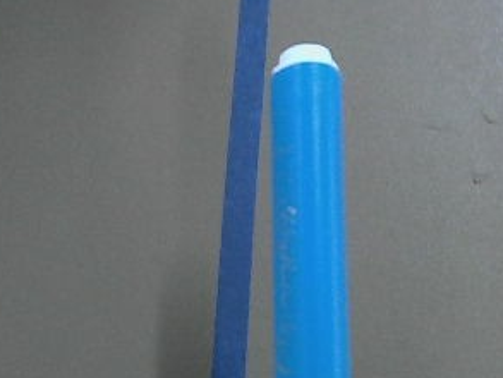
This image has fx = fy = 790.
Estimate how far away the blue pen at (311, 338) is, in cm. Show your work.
Actual size ~ 1.3 cm
Endpoints: (276, 339), (347, 338)
Size in the image = sqrt((347 - 276)**2 + (339 - 338)**2) = 71 px
Depth = focal length * actual size / size in the image = 790 * 1.3 / 71 = 14.5 cm
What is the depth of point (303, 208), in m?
0.155
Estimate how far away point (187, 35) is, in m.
0.266
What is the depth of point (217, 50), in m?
0.264
